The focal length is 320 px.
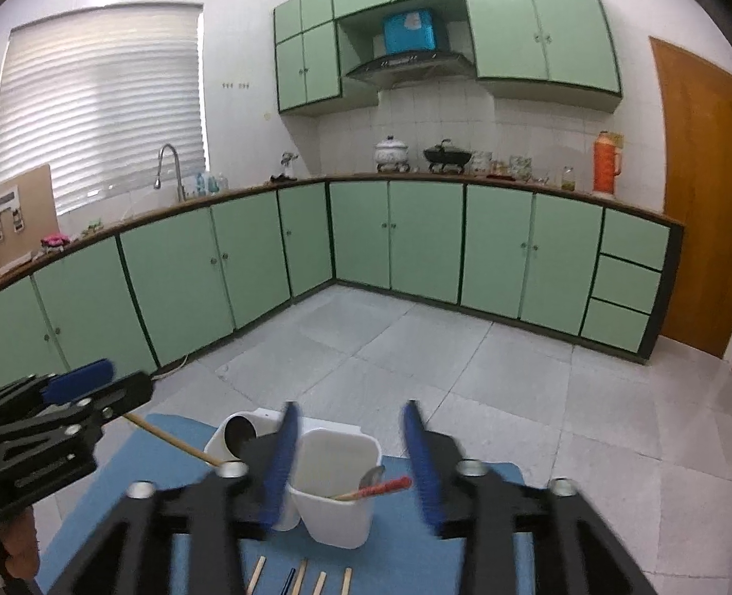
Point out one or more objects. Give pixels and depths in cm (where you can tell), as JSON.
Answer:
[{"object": "white two-compartment holder", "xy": [335, 497]}, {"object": "blue mat", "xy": [392, 584], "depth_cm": 20.7}]

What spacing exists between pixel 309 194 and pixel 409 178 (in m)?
0.646

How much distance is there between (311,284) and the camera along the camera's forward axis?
6.941ft

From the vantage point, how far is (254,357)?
1470 mm

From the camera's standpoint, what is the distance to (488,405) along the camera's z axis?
1108mm

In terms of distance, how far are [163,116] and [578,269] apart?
250.1 cm

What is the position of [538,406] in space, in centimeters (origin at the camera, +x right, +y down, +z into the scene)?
(69.7, 41.5, 107.2)

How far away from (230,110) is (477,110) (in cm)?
168.7

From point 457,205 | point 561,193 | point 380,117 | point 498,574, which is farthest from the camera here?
point 380,117

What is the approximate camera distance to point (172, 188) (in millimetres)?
1598

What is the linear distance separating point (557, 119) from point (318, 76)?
1614 mm

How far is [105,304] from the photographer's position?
3.324ft

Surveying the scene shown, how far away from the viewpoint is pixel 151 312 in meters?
1.210

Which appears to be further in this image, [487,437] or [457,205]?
[457,205]

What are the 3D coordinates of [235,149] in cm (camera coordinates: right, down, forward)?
(-90.2, -107.5, 193.9)

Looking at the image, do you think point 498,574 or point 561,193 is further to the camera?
point 561,193

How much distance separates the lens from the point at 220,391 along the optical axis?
4.028 feet

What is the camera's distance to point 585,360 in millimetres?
1311
